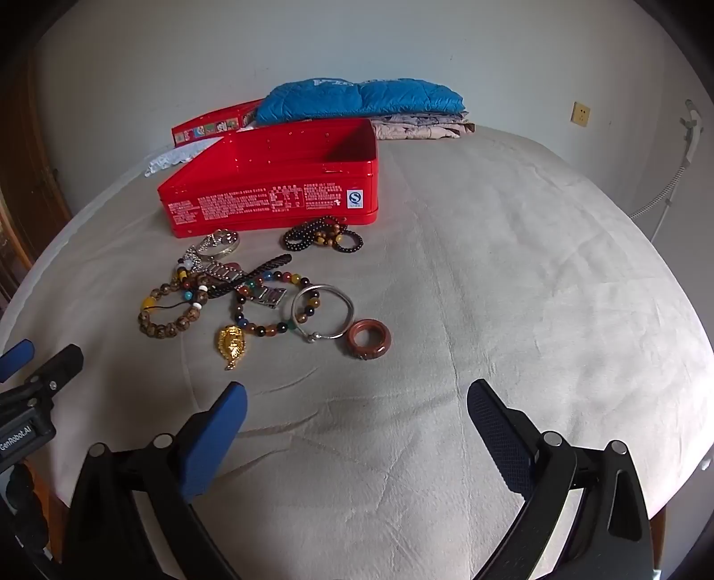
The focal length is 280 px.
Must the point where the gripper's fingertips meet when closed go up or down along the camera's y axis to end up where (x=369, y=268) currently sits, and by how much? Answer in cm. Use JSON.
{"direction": "up", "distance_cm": 6.6}

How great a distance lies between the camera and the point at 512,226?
0.279 m

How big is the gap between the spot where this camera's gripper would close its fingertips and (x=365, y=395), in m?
0.032

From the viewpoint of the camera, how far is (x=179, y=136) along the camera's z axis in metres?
0.526

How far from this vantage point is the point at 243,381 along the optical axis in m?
0.161

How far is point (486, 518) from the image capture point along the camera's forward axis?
10.2cm

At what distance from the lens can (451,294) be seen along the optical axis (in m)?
0.208

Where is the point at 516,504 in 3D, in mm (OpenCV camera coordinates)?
(91, 114, 104)

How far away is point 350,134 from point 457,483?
470mm

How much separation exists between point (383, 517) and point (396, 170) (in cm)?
40.8

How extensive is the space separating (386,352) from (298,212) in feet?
0.552

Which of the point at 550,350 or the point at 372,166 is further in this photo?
the point at 372,166

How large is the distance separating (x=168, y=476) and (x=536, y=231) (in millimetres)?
377

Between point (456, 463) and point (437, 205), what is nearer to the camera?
point (456, 463)

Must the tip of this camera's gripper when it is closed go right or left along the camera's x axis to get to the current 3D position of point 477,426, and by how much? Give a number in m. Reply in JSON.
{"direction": "right", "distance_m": 0.048}

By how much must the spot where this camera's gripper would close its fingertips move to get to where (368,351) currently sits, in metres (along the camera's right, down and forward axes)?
(0.006, -0.007, 0.040)

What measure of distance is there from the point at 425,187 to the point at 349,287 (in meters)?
0.209

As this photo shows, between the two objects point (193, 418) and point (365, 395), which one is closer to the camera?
point (193, 418)

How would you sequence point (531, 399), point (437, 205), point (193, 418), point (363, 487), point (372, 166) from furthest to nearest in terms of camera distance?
point (437, 205) > point (372, 166) > point (531, 399) > point (363, 487) > point (193, 418)

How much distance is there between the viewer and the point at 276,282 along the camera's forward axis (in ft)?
0.721

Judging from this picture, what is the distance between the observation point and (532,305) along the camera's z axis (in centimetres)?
19.9

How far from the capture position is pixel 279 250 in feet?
0.814

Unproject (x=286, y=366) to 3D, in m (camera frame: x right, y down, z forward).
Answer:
(-0.045, 0.040, 0.169)

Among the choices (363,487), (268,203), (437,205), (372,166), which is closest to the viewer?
(363,487)

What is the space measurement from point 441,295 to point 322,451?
14.2 cm

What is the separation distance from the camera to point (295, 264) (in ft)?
0.768

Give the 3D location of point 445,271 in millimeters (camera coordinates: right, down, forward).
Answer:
(76, -29, 225)
